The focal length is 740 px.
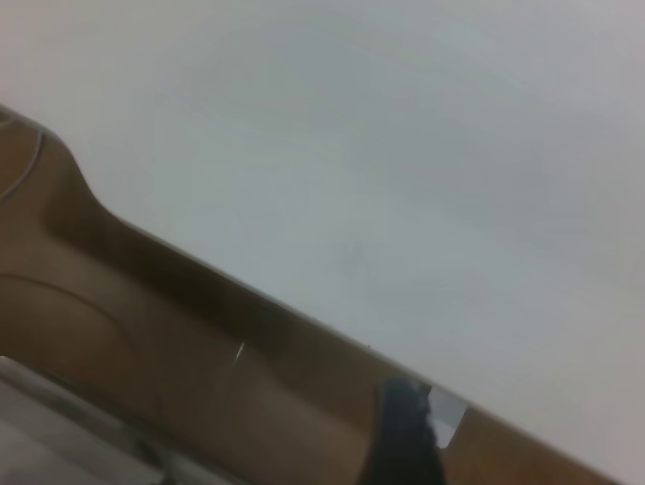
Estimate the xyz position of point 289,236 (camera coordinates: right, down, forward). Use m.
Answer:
(-0.017, -0.003, 0.386)

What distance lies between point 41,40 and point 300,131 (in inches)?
6.25

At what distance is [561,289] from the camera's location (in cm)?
37.4

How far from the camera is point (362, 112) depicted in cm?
39.8

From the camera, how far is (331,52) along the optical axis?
1.334 ft

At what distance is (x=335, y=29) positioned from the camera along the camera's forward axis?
409 mm

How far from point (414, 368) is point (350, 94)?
0.492 ft

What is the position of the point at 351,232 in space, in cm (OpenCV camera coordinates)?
(1.5, -0.5, 38.5)

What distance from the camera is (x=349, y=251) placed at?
0.383 m

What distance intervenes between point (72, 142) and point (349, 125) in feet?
0.498

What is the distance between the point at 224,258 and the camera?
0.385 meters

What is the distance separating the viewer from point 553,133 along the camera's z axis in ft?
1.282

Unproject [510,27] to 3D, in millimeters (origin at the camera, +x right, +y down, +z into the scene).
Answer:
(102, -117, 404)

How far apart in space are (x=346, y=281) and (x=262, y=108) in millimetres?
106

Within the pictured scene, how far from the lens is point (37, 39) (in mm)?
418

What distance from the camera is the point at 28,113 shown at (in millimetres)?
408

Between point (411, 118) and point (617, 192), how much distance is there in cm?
11.1

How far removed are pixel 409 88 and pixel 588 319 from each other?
0.492ft
